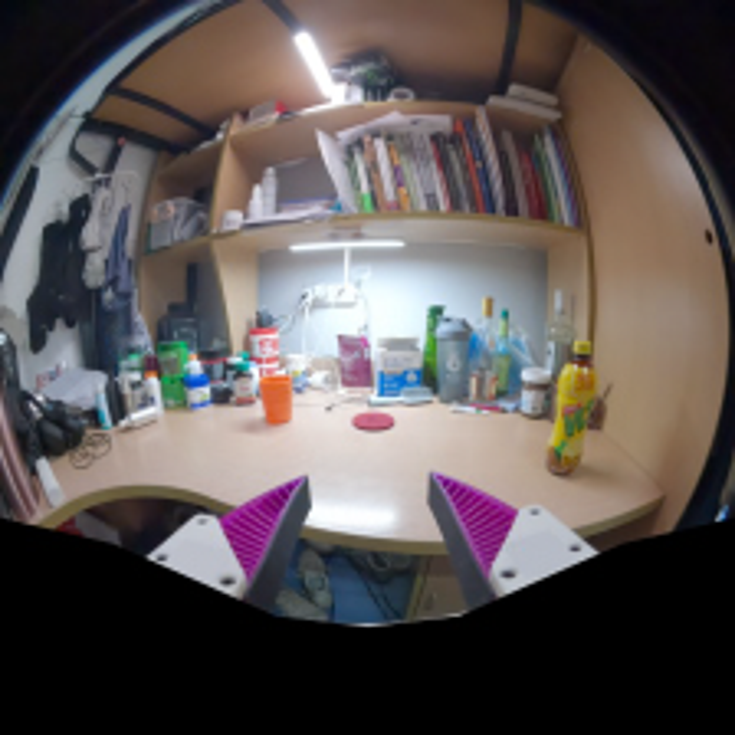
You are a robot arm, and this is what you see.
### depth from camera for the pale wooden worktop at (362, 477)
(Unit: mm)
It's 403 millimeters away.

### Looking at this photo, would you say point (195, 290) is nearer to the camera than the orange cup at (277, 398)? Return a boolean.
false

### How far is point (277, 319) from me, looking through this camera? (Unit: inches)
Close to 43 inches.

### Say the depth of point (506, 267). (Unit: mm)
The camera is 905 millimeters from point (506, 267).

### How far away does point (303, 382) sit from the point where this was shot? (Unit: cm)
Point (303, 382) sits about 80 centimeters away.

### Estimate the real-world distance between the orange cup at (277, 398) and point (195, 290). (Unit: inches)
It comes to 33 inches.

